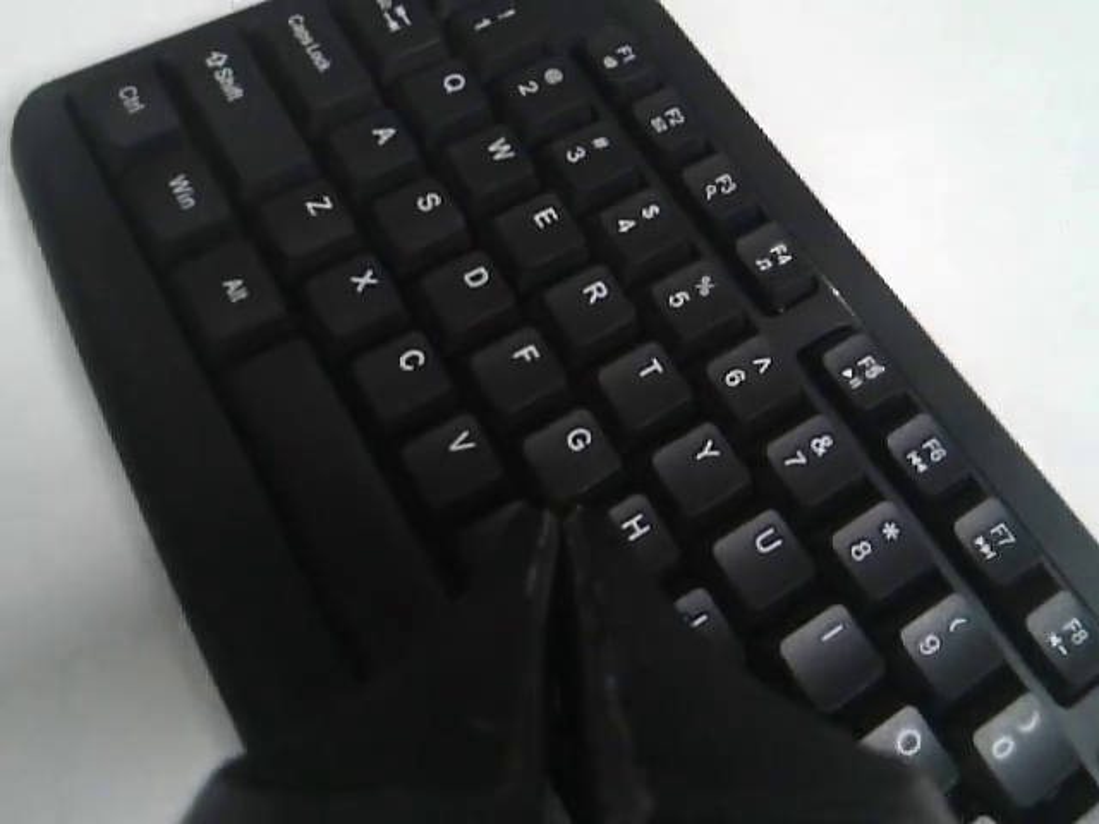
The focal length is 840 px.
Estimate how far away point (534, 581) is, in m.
0.093
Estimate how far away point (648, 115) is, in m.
0.179
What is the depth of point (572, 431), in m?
0.153
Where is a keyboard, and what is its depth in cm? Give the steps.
Pixel: (517, 258)
Endpoints: (103, 411), (986, 411)
Span in the image = 986 − 103 = 883 px
True span ≈ 16.5 cm
Depth = focal length × true span ÷ span in the image = 840 × 16.5 ÷ 883 = 15.7 cm
